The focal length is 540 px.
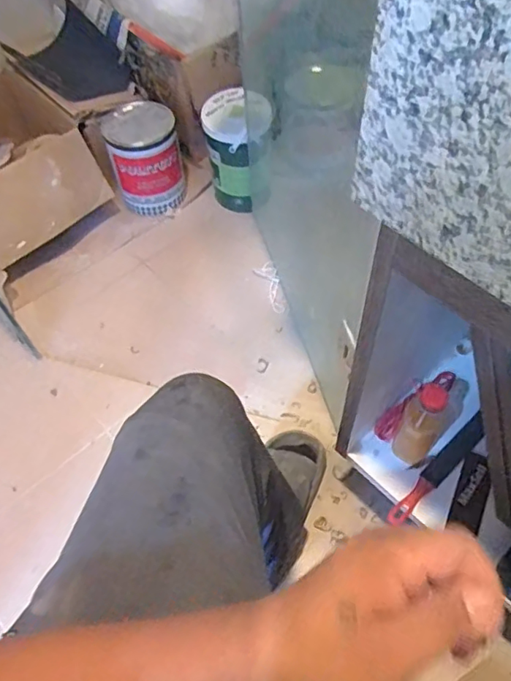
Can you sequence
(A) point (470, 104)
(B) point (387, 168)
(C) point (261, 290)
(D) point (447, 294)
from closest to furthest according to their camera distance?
1. (A) point (470, 104)
2. (B) point (387, 168)
3. (D) point (447, 294)
4. (C) point (261, 290)

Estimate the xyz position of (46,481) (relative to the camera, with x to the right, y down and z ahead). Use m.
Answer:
(-0.386, 0.261, 0.998)

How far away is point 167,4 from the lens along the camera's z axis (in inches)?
49.90

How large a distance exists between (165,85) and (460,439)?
101.4 cm

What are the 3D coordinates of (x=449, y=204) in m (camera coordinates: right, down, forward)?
(0.115, -0.080, 0.323)

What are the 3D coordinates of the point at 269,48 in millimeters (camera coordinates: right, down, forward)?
(32, -673, 1255)

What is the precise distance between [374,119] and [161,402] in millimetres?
281

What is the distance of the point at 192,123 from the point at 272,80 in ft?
0.71

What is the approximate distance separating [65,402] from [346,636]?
3.072ft

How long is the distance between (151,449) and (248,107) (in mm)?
896

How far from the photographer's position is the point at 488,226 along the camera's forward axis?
0.31 m

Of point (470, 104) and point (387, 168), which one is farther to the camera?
point (387, 168)

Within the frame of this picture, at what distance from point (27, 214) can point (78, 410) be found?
0.47 meters

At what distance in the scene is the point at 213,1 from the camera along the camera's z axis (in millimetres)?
1239

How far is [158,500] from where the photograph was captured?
0.41 meters

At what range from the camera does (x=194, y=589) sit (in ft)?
1.27

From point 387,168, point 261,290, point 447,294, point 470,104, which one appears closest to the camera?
point 470,104

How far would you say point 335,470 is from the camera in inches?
37.42

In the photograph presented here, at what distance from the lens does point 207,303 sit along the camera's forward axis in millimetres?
1156

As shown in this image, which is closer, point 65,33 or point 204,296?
point 204,296

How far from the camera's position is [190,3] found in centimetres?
124.3

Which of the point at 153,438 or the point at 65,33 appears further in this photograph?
the point at 65,33

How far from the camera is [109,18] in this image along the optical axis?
1280mm
